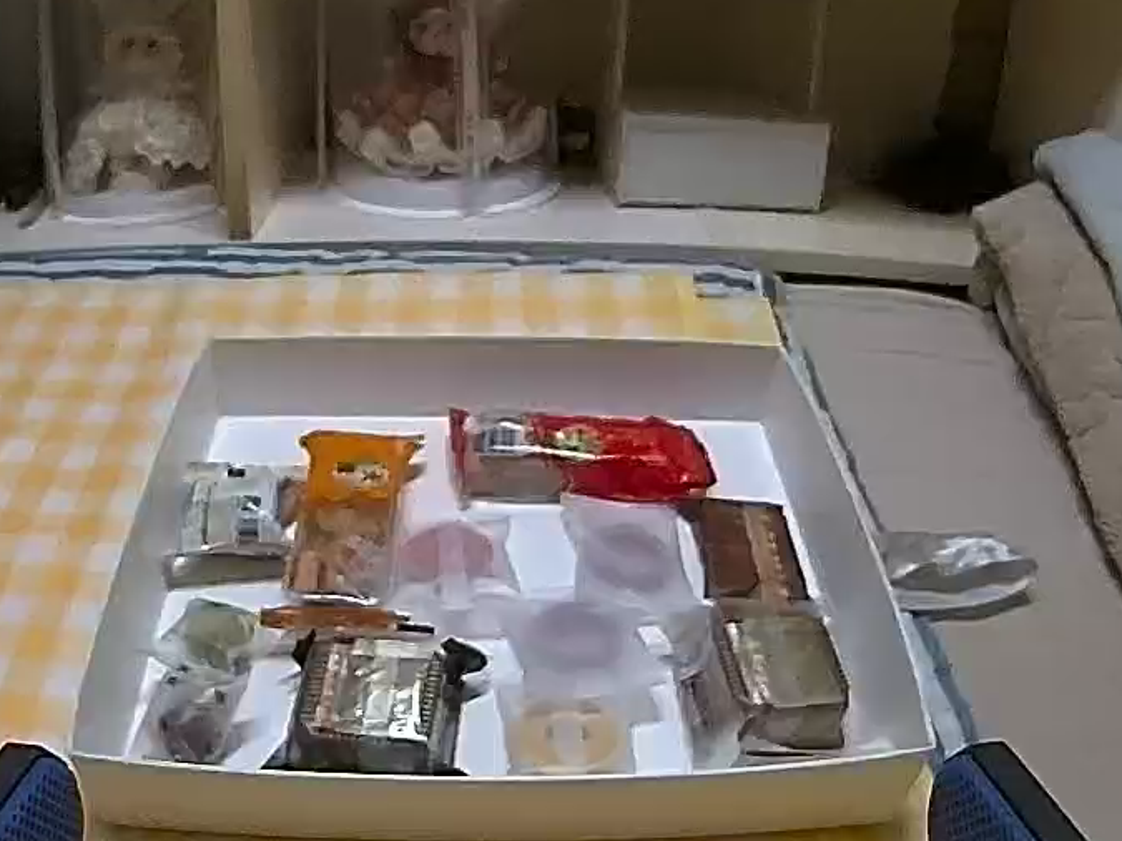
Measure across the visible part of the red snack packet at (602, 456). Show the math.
Actual size ≈ 12.7 cm
Edges: (450, 455), (708, 457)
Size in the image = √((708 - 450)² + (457 - 455)²) = 258 px
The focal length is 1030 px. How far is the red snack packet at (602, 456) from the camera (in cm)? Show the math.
Distance from the camera = focal length · actual size / size in the image = 1030 · 12.7 / 258 = 50.7 cm
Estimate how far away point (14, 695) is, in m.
0.387
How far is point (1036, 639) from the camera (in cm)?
45.6
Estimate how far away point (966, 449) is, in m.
0.574
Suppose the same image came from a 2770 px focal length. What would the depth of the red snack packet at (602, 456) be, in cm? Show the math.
Distance from the camera = focal length · actual size / size in the image = 2770 · 12.7 / 258 = 136.4 cm
